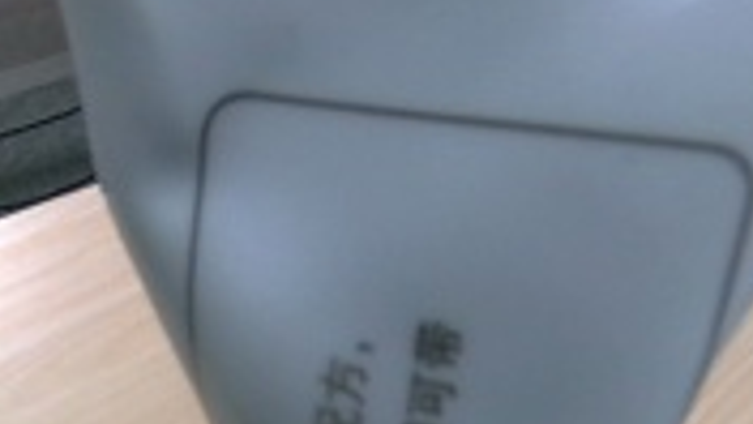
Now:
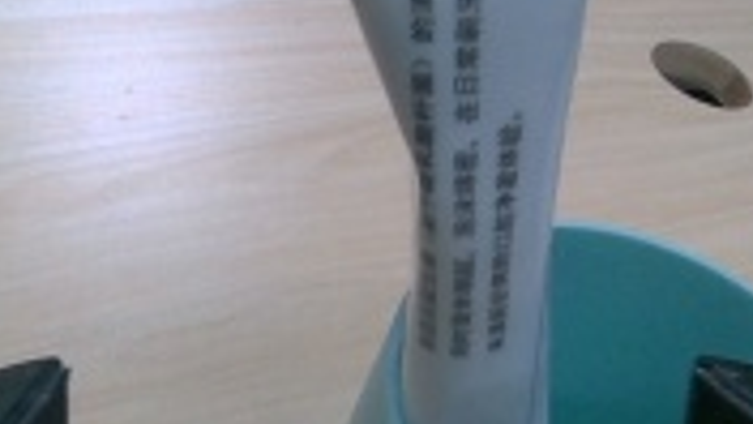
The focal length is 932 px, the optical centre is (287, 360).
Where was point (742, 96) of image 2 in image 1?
hidden
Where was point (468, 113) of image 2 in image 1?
moved
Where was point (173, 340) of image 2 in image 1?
out of view
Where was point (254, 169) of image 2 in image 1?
out of view
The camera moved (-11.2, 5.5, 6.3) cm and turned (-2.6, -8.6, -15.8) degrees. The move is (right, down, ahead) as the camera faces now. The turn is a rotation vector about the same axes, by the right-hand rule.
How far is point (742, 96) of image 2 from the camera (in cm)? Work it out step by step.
In image 1: hidden, so can't triangulate
Estimated depth ≈ 42.5 cm
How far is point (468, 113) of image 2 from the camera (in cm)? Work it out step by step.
In image 1: it moved, so can't triangulate
Estimated depth ≈ 9.0 cm
